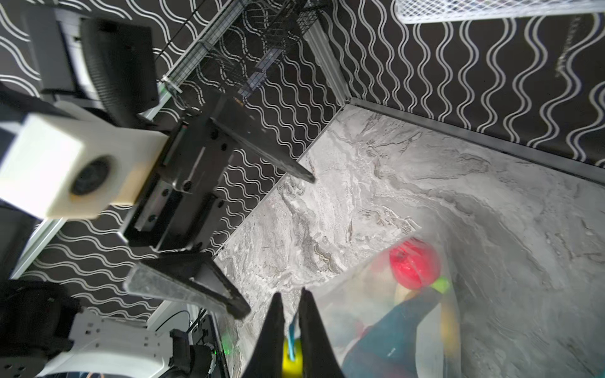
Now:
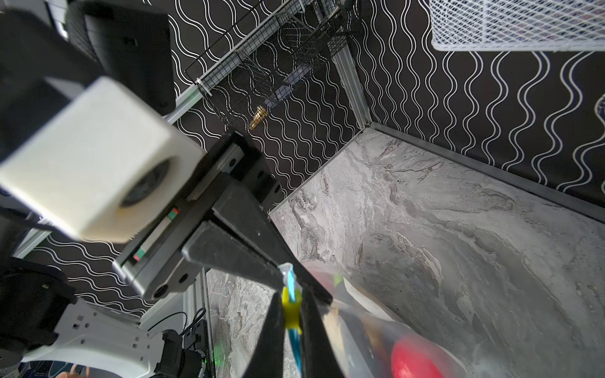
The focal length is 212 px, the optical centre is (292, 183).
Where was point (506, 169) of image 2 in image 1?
[481, 132]
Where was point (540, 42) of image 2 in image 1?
[498, 10]
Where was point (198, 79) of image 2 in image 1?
[165, 77]
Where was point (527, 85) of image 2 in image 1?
[496, 46]
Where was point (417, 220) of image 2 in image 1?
[401, 192]
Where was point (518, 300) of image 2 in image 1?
[495, 256]
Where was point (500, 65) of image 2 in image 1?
[469, 28]
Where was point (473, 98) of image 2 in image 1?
[445, 64]
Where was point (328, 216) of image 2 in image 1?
[317, 199]
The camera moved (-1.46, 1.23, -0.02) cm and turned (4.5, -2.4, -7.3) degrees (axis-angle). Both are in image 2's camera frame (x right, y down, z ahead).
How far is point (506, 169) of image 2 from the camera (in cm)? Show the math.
Match in image 1: (481, 132)
Lens distortion: small
Without the rotation = (481, 132) rotated by (-4.5, 2.4, 7.3) degrees = (499, 173)
Disparity in x = 499 - 506 = -7 px, too small to triangulate
Depth ≈ 43.2 cm
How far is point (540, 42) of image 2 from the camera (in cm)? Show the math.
Match in image 1: (498, 10)
Lens distortion: small, but non-square pixels can throw off triangulation
Depth ≈ 17.5 cm
